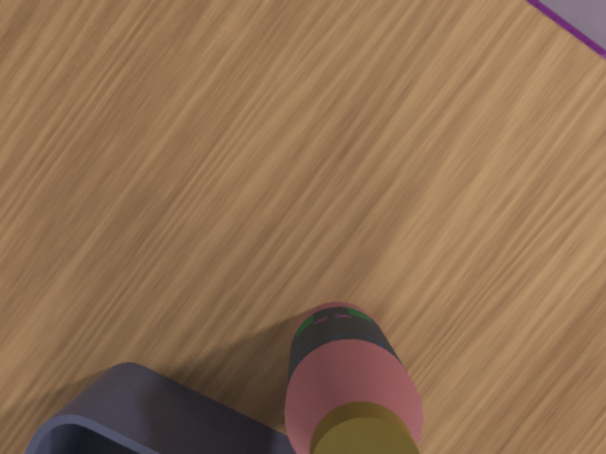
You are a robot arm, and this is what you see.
1. Tell me: the bottle at 348,387 or point 393,204, which is nearer the camera?
A) point 393,204
B) the bottle at 348,387
B) the bottle at 348,387
2. Guess how far point 219,213 is from the lens.
A) 29.6 centimeters
B) 50.7 centimeters
C) 86.8 centimeters
A) 29.6 centimeters
3. What depth does the camera see point 358,0 at?
A) 29.2 centimeters
B) 17.7 centimeters
C) 48.3 centimeters
D) 79.8 centimeters
A) 29.2 centimeters
